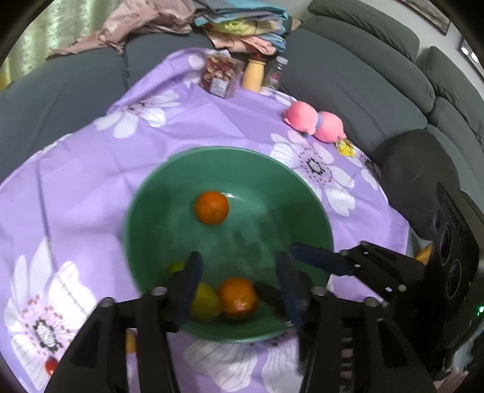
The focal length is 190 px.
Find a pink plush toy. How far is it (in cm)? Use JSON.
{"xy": [301, 116], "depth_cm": 41.9}
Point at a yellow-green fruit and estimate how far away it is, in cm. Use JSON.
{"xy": [205, 307], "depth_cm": 14.4}
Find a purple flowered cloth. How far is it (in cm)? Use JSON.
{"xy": [89, 173], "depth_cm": 23.0}
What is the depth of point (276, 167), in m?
0.22
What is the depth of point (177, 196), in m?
0.22
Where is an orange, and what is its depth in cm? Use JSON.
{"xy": [212, 203], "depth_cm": 21.7}
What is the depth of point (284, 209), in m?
0.24
